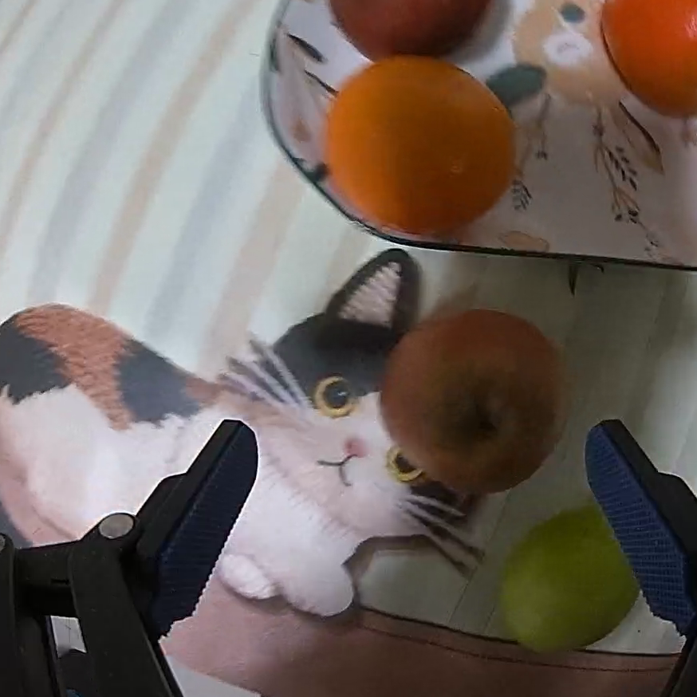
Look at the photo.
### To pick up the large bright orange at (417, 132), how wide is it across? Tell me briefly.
Somewhere near 58 millimeters.

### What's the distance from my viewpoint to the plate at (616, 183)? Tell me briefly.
Somewhere near 196 millimeters.

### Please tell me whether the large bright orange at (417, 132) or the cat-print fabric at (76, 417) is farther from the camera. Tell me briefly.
The cat-print fabric is deeper.

